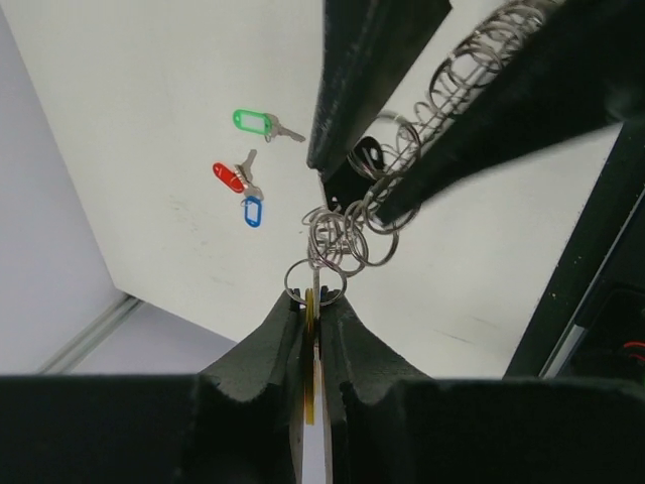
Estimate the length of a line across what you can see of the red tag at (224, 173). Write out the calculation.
True size: about 4.8 cm
Opposite edges: (213, 164), (243, 190)
Apparent size = sqrt((243 - 213)^2 + (190 - 164)^2) = 40 px
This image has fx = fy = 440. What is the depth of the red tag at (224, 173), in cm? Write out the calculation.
Depth = focal length * true size / apparent size = 440 * 4.8 / 40 = 52.8 cm
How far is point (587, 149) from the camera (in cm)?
33.5
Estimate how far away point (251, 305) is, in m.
0.67
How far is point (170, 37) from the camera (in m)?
0.45
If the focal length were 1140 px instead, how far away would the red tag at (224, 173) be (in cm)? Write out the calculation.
Depth = focal length * true size / apparent size = 1140 * 4.8 / 40 = 136.8 cm
